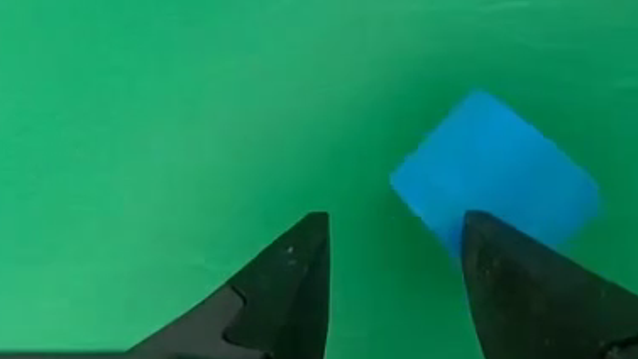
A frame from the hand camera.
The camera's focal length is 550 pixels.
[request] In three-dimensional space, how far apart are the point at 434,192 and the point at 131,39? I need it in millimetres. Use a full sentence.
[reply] distance from the point at 434,192 to the point at 131,39 is roughly 91 mm
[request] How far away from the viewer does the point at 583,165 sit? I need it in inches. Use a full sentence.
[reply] The z-distance from the camera to the point at 583,165 is 5.1 in.
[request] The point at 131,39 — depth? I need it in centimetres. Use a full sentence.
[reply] The distance between the lens and the point at 131,39 is 14.5 cm.
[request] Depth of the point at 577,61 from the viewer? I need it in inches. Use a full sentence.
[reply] The distance from the camera to the point at 577,61 is 5.0 in.
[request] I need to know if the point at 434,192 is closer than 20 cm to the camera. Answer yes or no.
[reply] yes
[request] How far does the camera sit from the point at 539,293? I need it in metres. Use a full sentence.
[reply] In this image, the depth of the point at 539,293 is roughly 0.071 m.
